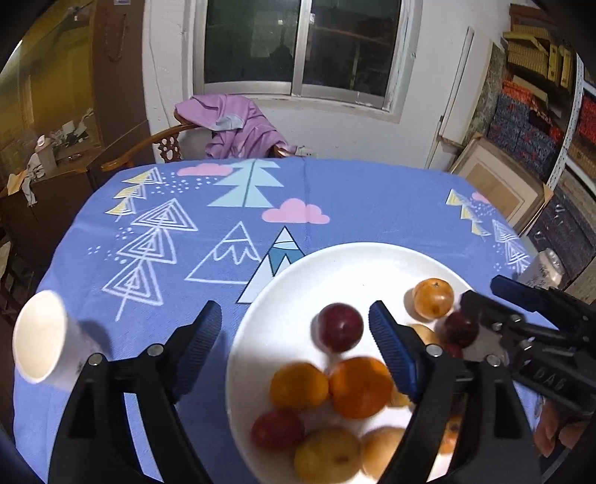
Q1. Along the optical axis, what's the offset from pixel <394, 212> to pixel <233, 92> (inches)? Reply in plain English.
A1. The gap is 27.1 inches.

Q2. Along the optical axis, what's the offset from pixel <440, 326> to pixel <138, 206> (inches)? Reply in plain English.
A2. The gap is 3.8 inches.

Q3. Along the optical axis, what's the offset from pixel <369, 166> to pixel <348, 87> (inches)? Reply in plain English.
A3. The gap is 24.5 inches.

Q4. Tell me how far into the scene pixel <490, 273> sits, measured from the camera. Give it in inches. Reply in plain English.
A4. Approximately 10.1 inches.

Q5. What distance is there between pixel <348, 87> and pixel <369, 166> (inches)? Reply in plain English.
A5. Best guess: 38.2 inches.

Q6. what's the real distance pixel <394, 212> to pixel <233, 92>
Give it in inches. Reply in plain English.
A6. approx 45.2 inches

Q7. How far would I have to move to get from pixel <138, 206> to pixel <490, 273> in a straight line (inches)? Reply in plain English.
A7. Close to 21.6 inches.

